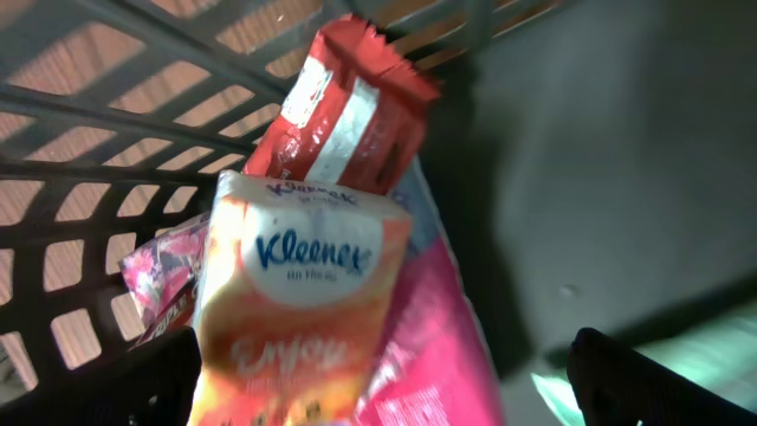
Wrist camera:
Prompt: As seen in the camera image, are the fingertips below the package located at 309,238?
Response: Yes.

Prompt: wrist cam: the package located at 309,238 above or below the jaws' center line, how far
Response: Up by 0.026 metres.

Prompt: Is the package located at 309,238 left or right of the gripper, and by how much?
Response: Left by 0.016 metres.

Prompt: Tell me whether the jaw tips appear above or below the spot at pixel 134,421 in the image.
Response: Above.

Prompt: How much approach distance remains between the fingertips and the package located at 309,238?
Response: 0.011 metres.

